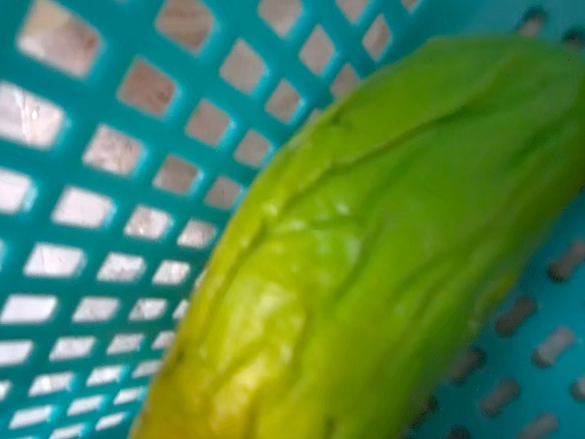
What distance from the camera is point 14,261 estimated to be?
2.32 inches

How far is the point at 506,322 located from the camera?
94mm

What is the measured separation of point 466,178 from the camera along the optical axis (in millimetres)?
66

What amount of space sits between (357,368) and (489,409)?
49mm

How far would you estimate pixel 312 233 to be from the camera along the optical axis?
6.5cm

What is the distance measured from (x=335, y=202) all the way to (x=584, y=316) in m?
0.063

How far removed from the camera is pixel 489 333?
0.312 ft

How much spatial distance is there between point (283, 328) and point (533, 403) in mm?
64

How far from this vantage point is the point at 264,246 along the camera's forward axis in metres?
0.066

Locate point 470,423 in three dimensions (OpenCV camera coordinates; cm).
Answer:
(4.1, 4.5, 9.6)

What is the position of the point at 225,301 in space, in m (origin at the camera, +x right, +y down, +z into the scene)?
(-0.012, 0.014, 0.068)

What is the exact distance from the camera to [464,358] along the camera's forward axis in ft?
0.316

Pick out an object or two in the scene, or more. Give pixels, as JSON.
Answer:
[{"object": "green-yellow fruit", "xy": [354, 264]}]

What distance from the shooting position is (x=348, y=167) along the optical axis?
0.066 metres

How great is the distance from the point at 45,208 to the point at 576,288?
0.342 ft
